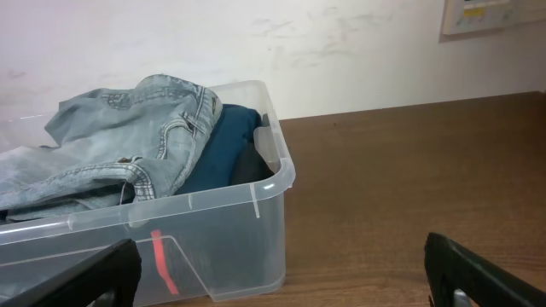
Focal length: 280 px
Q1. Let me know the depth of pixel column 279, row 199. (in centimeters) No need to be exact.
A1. 20 cm

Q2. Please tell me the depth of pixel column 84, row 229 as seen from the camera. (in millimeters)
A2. 183 mm

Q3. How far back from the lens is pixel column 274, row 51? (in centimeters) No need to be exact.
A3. 57 cm

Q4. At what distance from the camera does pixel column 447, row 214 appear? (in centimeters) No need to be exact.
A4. 32 cm

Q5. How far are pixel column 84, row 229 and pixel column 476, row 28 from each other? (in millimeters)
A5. 689 mm

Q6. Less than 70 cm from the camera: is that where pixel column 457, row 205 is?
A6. Yes

